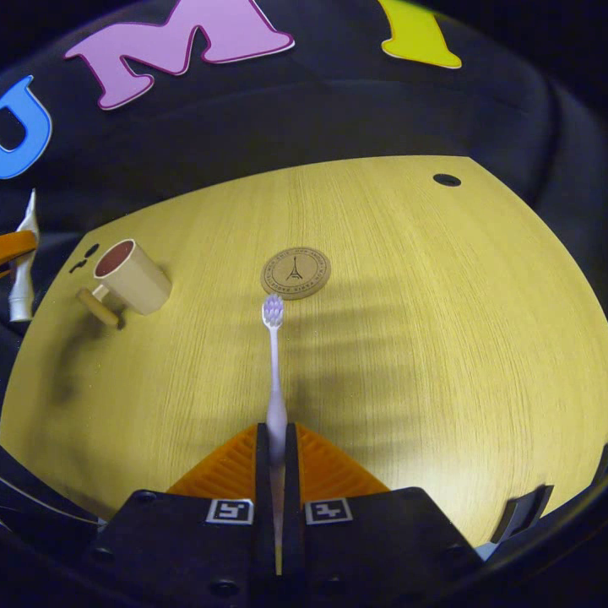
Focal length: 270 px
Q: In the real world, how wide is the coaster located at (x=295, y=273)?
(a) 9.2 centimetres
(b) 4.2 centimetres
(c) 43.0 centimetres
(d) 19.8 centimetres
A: (a) 9.2 centimetres
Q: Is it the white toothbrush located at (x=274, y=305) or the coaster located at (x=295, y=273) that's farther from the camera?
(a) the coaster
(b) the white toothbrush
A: (a) the coaster
